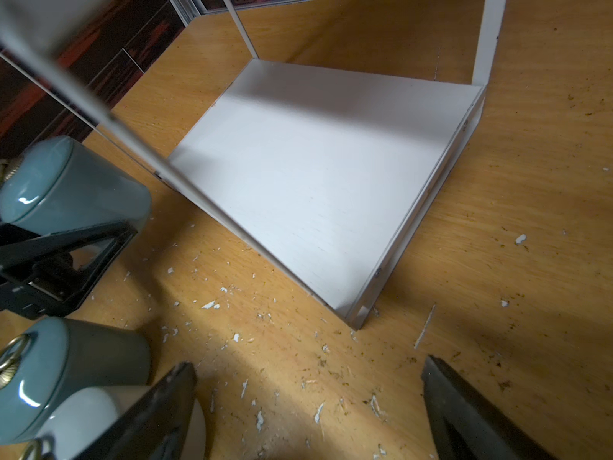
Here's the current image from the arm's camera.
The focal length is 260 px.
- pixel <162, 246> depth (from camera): 31.2 cm.
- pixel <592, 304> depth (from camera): 15.2 cm.
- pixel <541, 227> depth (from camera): 17.7 cm.
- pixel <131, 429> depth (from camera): 6.7 cm.
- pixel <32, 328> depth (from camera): 19.1 cm.
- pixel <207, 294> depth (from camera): 25.6 cm.
